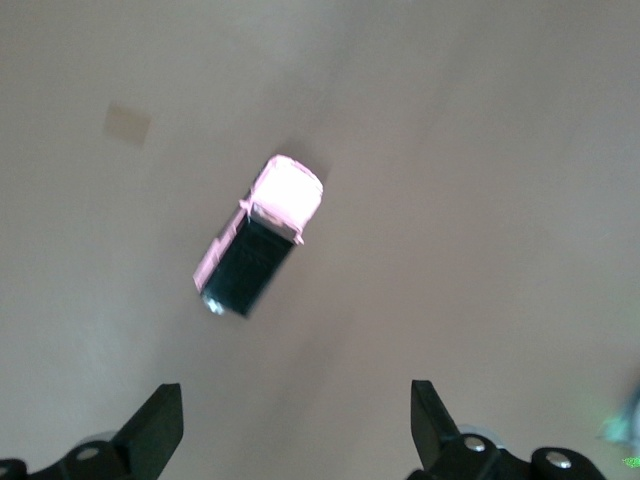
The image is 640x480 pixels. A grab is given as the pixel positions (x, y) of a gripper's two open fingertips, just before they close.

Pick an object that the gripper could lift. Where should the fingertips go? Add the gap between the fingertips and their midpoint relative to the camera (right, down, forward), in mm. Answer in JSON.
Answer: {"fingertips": [[219, 214], [292, 258]], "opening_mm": 70, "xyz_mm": [-54, -6, 318]}

